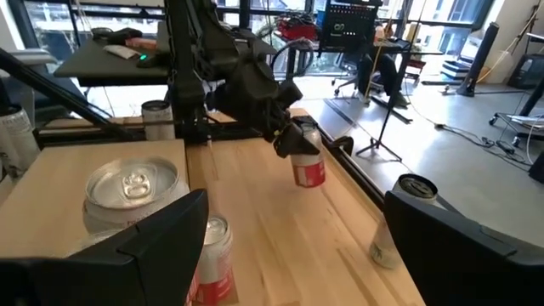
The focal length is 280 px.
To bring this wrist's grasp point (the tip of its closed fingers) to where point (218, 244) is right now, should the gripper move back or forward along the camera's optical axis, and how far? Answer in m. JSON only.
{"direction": "forward", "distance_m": 0.212}

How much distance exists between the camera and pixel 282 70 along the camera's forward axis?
3012mm

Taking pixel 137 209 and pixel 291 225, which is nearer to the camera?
pixel 137 209

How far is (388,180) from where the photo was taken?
2.148 meters

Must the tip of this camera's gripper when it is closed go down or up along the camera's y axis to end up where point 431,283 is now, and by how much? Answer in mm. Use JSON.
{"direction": "down", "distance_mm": 20}

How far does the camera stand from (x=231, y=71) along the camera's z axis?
433 millimetres

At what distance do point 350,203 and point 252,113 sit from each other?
286mm

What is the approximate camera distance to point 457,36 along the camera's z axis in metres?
4.488

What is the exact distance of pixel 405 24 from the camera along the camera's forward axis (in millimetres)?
3468

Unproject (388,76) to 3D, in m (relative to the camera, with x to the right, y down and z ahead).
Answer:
(1.303, -0.891, 3.237)

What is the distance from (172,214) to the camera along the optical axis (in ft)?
0.264

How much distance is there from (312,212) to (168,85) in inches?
17.34

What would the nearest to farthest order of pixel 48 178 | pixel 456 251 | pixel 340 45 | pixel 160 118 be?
pixel 456 251
pixel 48 178
pixel 160 118
pixel 340 45

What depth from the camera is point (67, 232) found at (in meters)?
0.281

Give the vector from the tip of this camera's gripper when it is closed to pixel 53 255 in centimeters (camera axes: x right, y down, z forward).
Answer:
(-22.3, 7.9, 14.9)

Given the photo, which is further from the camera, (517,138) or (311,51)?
(517,138)

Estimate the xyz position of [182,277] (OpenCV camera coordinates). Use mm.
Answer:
(-29, 38, 83)

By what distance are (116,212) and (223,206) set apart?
393 mm

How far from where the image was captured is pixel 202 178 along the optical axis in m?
0.604

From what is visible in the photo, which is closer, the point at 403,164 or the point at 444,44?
the point at 403,164

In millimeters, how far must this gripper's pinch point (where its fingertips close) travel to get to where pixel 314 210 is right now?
458

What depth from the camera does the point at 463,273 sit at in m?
0.069

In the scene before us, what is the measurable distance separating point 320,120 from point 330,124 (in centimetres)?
12.0

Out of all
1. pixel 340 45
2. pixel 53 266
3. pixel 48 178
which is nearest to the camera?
pixel 53 266

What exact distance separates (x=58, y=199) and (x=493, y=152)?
336.2 cm

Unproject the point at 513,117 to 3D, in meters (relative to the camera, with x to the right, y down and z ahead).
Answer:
(2.666, -0.391, 3.075)

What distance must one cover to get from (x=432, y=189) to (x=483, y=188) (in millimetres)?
2281
